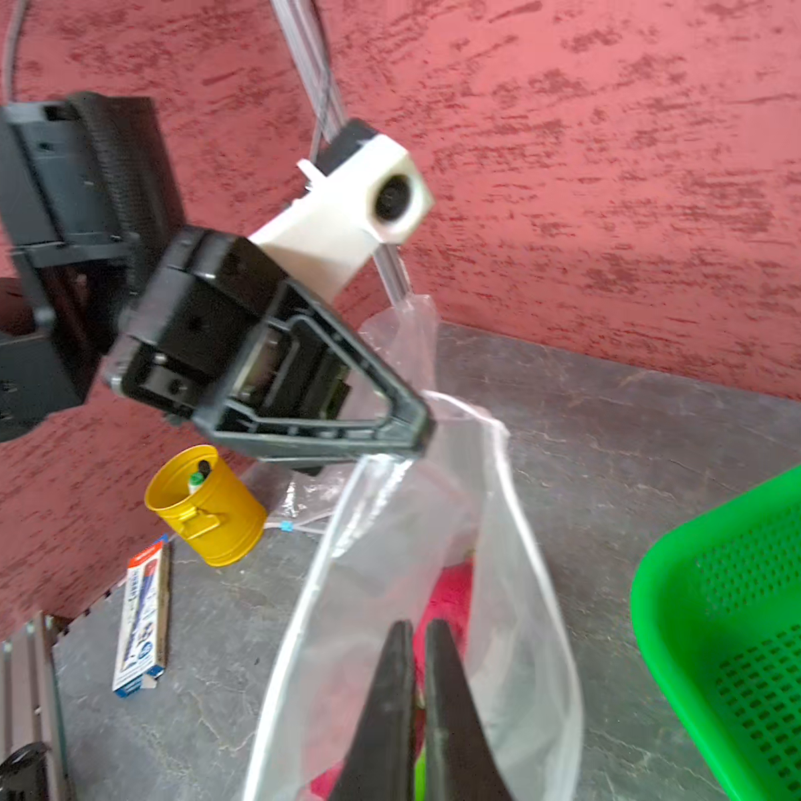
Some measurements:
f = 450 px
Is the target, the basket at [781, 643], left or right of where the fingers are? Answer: right
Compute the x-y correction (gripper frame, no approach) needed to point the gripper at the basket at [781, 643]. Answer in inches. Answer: right: 10.3 in; down: 8.3 in
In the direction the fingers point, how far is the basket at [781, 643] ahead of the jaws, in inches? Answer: 6.1 in
